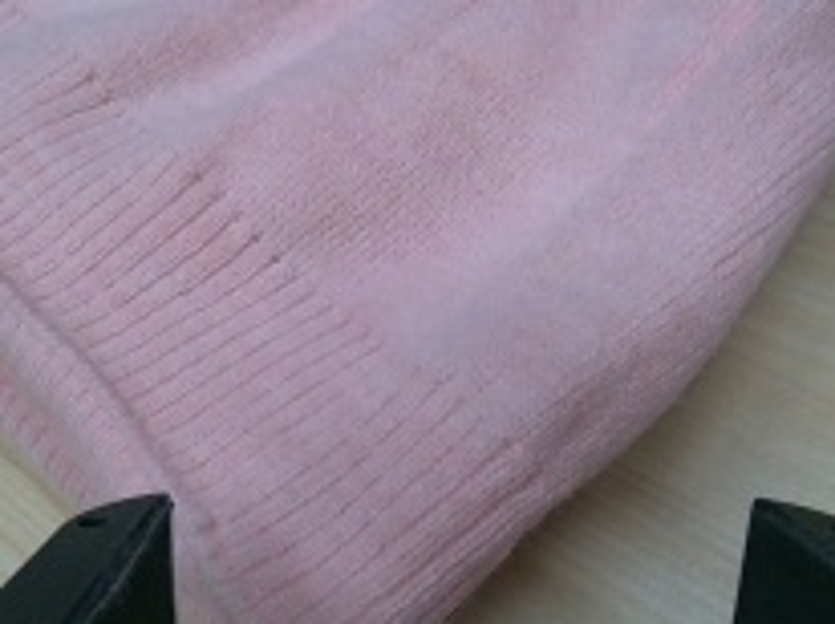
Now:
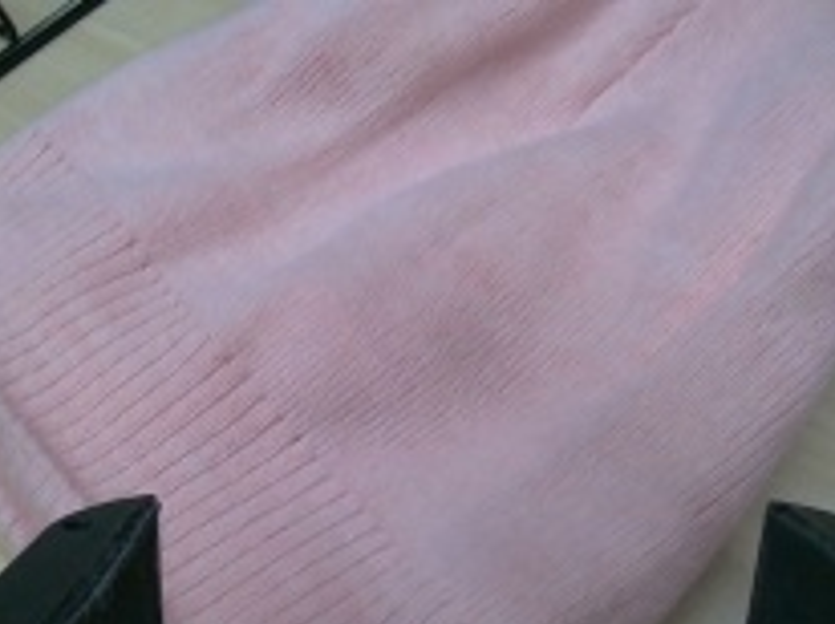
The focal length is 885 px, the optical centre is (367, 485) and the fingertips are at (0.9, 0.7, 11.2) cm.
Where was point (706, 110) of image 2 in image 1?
out of view
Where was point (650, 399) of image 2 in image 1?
[658, 161]
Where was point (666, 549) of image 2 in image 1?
[685, 301]
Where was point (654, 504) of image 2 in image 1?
[669, 260]
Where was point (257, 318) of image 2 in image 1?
[228, 132]
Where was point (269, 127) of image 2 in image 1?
out of view
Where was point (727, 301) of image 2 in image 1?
[736, 55]
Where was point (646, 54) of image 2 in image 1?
out of view
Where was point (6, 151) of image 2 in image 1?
out of view
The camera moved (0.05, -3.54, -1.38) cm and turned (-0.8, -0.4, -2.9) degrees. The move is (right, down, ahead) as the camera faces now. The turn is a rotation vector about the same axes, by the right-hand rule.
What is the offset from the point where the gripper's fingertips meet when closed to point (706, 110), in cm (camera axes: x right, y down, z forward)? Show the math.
In image 1: out of view, so can't triangulate
Depth by eye ≈ 17.5 cm
Right of the camera = (x - centre x) × depth / focal length = (706 - 367) × 17.5 / 885 = 6.7 cm
Down from the camera = (y - centre y) × depth / focal length = (110 - 485) × 17.5 / 885 = -7.4 cm
Offset = (right, down, depth) - fingertips = (6.7, -7.4, 17.5) - (0.9, 0.7, 11.2) = (5.8, -8.1, 6.3) cm
Between the fingers? no
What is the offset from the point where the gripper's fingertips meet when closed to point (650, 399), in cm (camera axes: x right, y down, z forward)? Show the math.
In image 1: (658, 161)
Lens distortion: small
With the camera's turn undone = (658, 161) rotated by (0.8, 0.4, 2.9) degrees = (683, 162)
Parallax in y = 162 - 399 = -237 px
Pixels from centre = 162 - 485 = -323 px
Depth = (focal length × move down - pixels from centre × move ahead) / parallax = (885 × (-3.54) - (-323) × (-1.38)) / (-237) = (-3132.9 - 445.74) / (-237) = -3578.64 / (-237) = 15.1 cm
Right of the camera = (x - centre x) × depth / focal length = (650 - 367) × 15.1 / 885 = 4.8 cm
Down from the camera = (y - centre y) × depth / focal length = (399 - 485) × 15.1 / 885 = -1.5 cm
Offset = (right, down, depth) - fingertips = (4.8, -1.5, 15.1) - (0.9, 0.7, 11.2) = (3.9, -2.2, 3.9) cm
Between the fingers? no
